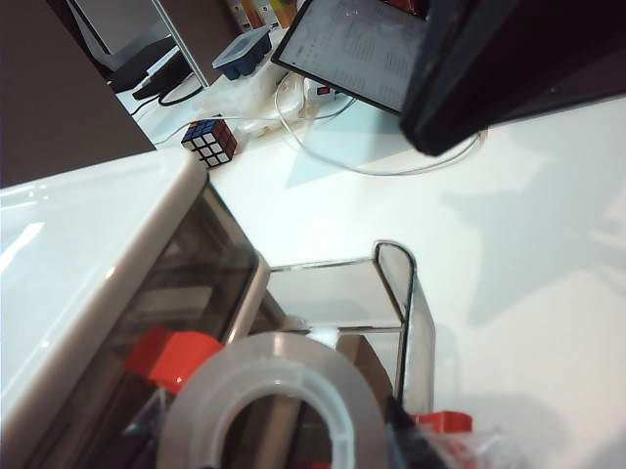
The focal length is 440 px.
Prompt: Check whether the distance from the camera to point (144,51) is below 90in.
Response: yep

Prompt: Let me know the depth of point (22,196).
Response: The camera is 7.5in from point (22,196).

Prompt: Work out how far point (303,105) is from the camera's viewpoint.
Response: 27.2in.

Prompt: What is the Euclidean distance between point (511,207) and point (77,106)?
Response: Just about 22.1in.

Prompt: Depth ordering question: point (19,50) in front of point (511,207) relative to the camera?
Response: nope

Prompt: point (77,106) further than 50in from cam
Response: nope

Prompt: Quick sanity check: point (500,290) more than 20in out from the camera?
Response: nope

